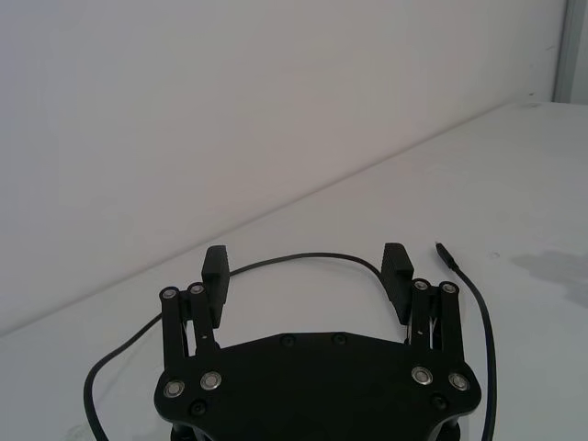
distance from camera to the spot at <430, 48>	21.0 in.
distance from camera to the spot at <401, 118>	21.9 in.
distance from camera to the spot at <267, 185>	18.8 in.
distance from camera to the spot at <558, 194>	15.4 in.
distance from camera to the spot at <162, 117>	14.9 in.
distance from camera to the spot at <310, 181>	20.0 in.
